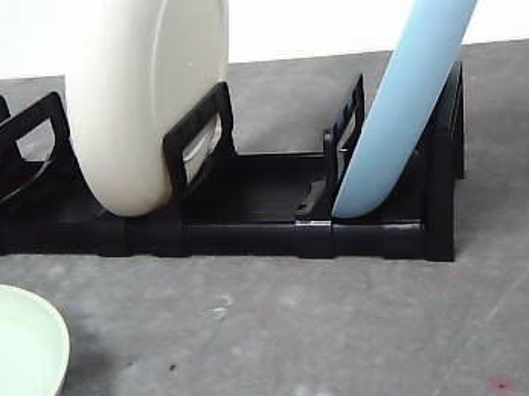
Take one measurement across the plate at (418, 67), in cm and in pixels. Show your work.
Actual size ≈ 2.8 cm
Opposite edges: (391, 55), (445, 77)
Size in the image = √((445 - 391)² + (77 - 55)²) = 58 px
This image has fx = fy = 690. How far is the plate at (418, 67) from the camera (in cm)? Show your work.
Distance from the camera = focal length · actual size / size in the image = 690 · 2.8 / 58 = 33.3 cm
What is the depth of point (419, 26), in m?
0.305
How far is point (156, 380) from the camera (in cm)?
33.9
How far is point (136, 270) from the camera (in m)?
0.429
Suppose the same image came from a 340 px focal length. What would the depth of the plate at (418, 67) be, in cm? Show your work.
Distance from the camera = focal length · actual size / size in the image = 340 · 2.8 / 58 = 16.4 cm
